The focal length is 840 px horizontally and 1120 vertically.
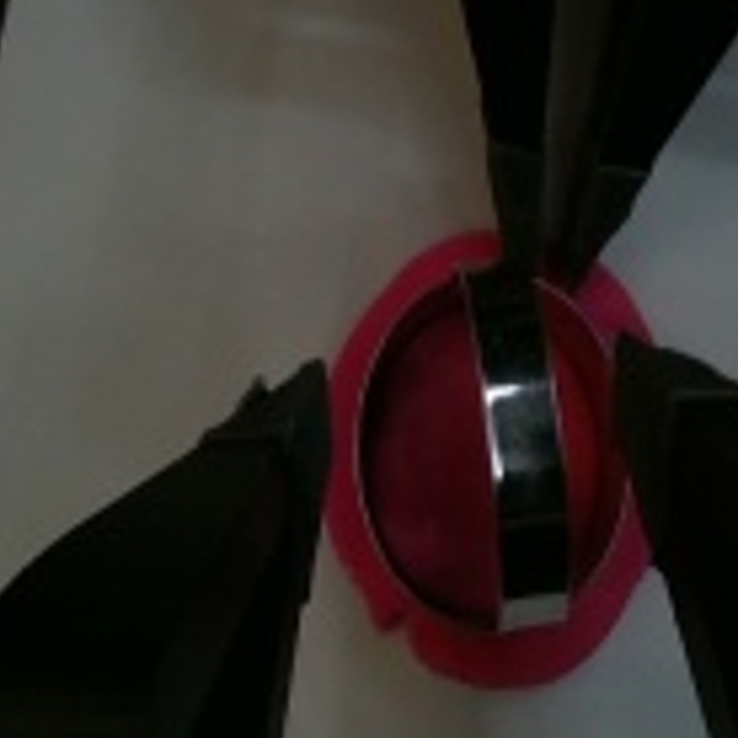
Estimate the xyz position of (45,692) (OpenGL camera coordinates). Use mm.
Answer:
(-28, -21, -74)

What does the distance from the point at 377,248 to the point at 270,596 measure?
0.104m

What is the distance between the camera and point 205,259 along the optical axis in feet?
0.701

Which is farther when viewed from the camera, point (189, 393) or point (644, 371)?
point (189, 393)

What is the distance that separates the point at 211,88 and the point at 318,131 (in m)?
0.030

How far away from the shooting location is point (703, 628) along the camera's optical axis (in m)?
0.113

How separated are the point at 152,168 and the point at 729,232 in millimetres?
149

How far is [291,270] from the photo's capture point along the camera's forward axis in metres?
0.212

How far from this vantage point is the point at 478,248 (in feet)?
0.687

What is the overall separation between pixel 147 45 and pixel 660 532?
164mm

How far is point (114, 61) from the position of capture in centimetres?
22.2

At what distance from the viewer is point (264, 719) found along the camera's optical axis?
0.112 m

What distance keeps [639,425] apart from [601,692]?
84 millimetres

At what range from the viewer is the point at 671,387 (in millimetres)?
118

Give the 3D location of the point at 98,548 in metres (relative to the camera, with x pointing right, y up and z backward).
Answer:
(-0.028, -0.014, -0.091)

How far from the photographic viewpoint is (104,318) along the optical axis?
213 mm

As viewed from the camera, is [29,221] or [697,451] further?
[29,221]

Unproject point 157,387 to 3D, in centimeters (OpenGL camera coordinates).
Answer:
(-5.2, -0.3, -21.0)

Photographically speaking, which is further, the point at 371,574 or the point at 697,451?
the point at 371,574

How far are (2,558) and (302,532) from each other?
0.110 meters

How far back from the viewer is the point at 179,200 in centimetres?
21.6
